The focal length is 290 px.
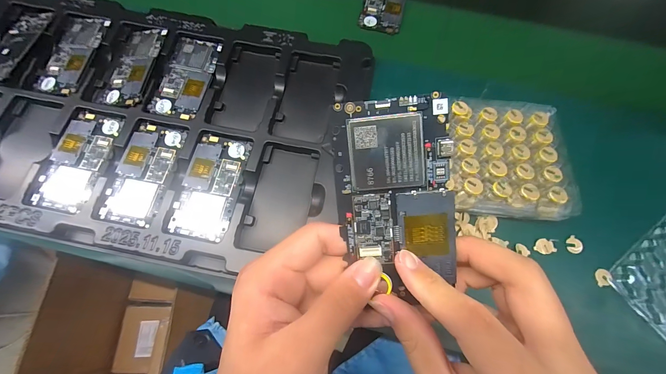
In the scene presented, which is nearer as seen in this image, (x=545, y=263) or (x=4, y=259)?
(x=545, y=263)

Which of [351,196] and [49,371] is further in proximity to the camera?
[49,371]

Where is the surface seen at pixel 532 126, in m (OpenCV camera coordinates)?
(0.247, -0.075, 0.355)

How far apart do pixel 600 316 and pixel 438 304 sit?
0.308 m

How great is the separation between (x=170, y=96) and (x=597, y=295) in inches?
22.61

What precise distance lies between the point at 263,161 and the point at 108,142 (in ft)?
0.659

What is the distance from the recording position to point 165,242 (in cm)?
31.4

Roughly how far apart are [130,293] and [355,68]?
88.3 centimetres

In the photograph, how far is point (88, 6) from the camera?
0.425 m

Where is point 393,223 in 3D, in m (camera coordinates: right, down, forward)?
(0.037, 0.022, 0.173)

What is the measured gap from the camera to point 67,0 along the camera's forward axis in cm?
42.3

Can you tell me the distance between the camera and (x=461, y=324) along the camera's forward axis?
0.140 metres

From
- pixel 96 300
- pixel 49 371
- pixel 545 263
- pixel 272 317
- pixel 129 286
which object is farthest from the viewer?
pixel 129 286

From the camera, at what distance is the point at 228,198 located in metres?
0.338

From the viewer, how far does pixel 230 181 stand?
0.346m

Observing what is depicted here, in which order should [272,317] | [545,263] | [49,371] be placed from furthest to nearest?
[49,371] → [545,263] → [272,317]

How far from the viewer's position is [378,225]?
174mm

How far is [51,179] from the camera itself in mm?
341

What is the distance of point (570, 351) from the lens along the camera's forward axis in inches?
5.35

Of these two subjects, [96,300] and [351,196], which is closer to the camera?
[351,196]

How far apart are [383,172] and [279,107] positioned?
0.842 feet

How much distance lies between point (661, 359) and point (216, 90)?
23.55 inches

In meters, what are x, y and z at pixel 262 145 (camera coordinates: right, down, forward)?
(-0.088, -0.052, 0.355)
